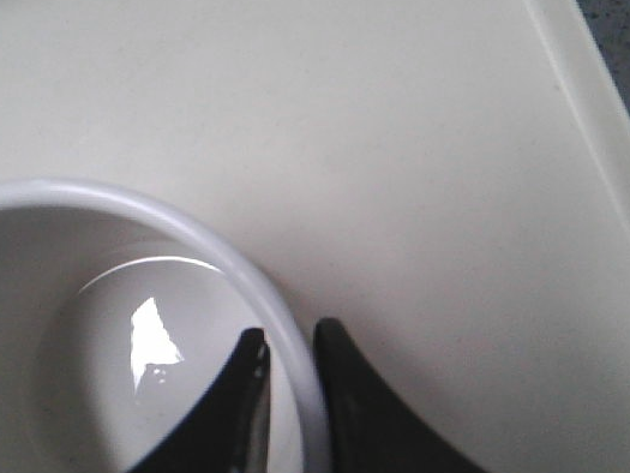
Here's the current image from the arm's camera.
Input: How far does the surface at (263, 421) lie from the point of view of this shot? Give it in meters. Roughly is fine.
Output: Maybe 0.10 meters.
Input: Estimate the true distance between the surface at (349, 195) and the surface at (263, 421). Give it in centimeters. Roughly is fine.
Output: Roughly 11 centimeters.
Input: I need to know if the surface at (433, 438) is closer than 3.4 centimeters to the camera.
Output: No.
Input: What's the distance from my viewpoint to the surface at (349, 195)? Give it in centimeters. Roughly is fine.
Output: 19 centimeters or so.
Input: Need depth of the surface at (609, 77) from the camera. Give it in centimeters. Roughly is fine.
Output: Its depth is about 19 centimeters.
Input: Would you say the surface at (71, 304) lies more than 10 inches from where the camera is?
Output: No.
